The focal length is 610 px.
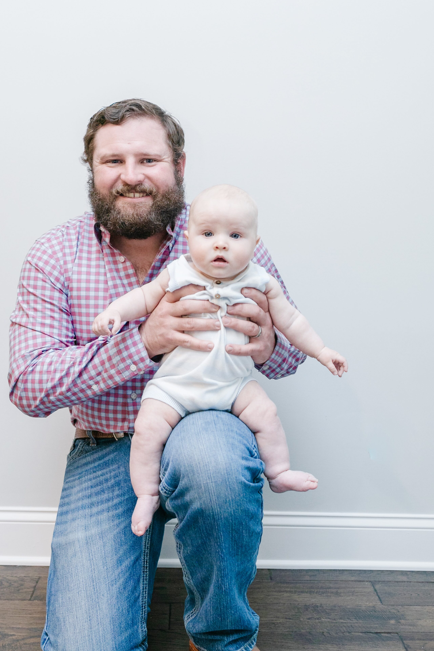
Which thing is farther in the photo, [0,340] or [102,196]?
[0,340]

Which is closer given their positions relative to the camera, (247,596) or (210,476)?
(210,476)

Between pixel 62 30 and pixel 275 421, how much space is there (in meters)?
1.39

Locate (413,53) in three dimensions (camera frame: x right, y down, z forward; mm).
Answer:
(634, -877, 1931)

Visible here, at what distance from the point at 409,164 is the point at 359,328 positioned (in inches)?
22.2

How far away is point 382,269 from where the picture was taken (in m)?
2.04

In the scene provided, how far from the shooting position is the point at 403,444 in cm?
212

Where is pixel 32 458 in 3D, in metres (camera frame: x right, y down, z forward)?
(-0.64, 0.46, 2.11)

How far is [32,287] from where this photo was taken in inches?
63.9

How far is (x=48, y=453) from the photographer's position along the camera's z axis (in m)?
2.10

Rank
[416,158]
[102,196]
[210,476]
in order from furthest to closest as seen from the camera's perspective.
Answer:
[416,158] > [102,196] > [210,476]

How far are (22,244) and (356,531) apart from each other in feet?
4.92

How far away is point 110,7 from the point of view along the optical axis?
1884 mm

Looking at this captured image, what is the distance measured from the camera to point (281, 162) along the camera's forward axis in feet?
6.46

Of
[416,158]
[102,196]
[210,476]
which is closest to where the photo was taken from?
[210,476]

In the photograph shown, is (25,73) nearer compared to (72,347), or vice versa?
(72,347)

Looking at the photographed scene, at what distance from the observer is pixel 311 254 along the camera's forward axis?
6.64 feet

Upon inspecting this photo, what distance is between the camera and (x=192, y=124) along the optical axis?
195cm

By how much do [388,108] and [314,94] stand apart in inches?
9.6

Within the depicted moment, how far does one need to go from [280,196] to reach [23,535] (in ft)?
4.74

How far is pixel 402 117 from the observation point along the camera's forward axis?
6.43 feet

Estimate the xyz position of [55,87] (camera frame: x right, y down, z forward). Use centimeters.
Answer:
(-52, -76, 193)

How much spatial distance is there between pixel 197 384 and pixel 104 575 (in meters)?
0.53
